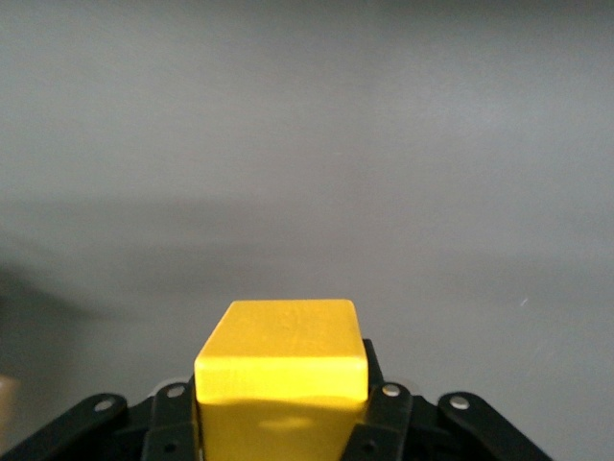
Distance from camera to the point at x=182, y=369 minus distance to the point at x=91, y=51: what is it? 4.4 inches
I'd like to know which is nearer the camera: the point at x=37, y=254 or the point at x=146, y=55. the point at x=146, y=55
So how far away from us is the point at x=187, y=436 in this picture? 3.5 inches
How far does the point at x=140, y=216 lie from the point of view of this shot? 17.5 inches
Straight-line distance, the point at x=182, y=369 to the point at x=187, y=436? 18.2 inches
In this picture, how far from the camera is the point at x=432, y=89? 15.2 inches
